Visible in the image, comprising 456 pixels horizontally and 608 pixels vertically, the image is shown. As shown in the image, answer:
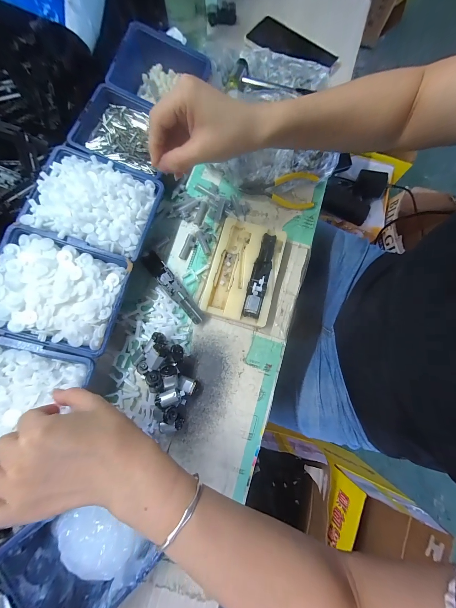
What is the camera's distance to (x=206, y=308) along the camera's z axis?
0.973 feet

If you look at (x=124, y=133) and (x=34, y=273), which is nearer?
(x=34, y=273)

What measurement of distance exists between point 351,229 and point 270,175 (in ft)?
1.497

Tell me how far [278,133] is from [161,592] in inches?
20.00

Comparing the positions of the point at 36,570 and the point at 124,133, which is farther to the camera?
the point at 124,133

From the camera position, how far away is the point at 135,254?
0.282 meters

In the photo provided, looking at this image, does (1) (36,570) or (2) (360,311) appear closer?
(1) (36,570)

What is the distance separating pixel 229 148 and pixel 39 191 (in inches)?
9.01

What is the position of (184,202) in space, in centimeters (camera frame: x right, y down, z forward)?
(-6.4, -15.1, 33.5)

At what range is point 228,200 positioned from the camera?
33.7 centimetres

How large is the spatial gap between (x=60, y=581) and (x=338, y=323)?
462 millimetres

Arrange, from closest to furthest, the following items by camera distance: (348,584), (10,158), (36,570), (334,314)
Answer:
(348,584) → (36,570) → (10,158) → (334,314)

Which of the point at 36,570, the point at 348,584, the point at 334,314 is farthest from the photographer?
the point at 334,314

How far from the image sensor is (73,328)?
24.8cm

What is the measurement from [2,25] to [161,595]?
726 millimetres

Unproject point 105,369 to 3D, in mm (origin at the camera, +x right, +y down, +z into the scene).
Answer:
(-158, 85, 292)

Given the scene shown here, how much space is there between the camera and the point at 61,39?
12.33 inches

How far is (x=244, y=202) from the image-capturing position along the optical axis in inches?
13.67

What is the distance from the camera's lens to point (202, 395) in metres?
0.291

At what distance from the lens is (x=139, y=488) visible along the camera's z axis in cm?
16.9

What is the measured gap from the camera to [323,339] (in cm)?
43.9

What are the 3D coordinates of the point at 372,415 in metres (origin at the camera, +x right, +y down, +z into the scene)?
(0.212, 0.164, 0.331)

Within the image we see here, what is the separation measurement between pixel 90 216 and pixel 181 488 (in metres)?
0.294
